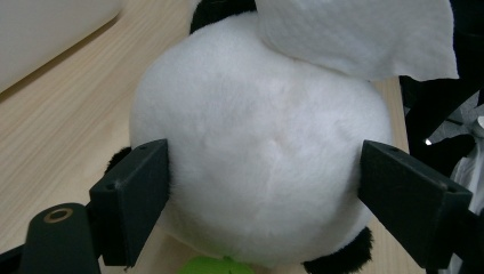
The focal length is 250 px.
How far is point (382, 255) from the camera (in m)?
0.173
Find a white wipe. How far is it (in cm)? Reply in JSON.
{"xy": [377, 39], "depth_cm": 9.9}
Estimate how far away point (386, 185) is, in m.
0.076
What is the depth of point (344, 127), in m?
0.085
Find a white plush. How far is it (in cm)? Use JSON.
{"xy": [264, 118], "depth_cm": 8.1}
